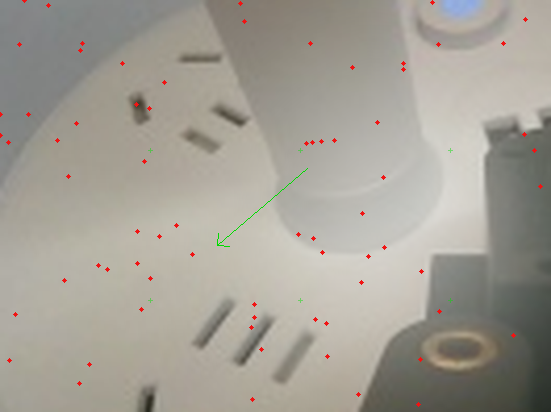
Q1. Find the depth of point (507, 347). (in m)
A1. 0.072 m.

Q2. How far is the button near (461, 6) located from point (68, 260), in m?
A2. 0.074 m.

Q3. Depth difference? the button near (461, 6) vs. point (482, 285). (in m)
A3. 0.061 m.

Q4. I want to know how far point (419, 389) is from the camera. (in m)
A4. 0.069 m.

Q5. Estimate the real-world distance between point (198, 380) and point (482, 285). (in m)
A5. 0.047 m.

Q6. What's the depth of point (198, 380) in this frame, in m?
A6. 0.122 m.

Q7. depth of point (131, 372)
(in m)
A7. 0.126 m.

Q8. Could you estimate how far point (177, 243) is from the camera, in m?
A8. 0.137 m.

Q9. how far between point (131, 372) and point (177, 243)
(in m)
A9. 0.020 m.

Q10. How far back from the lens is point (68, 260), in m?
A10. 0.141 m.

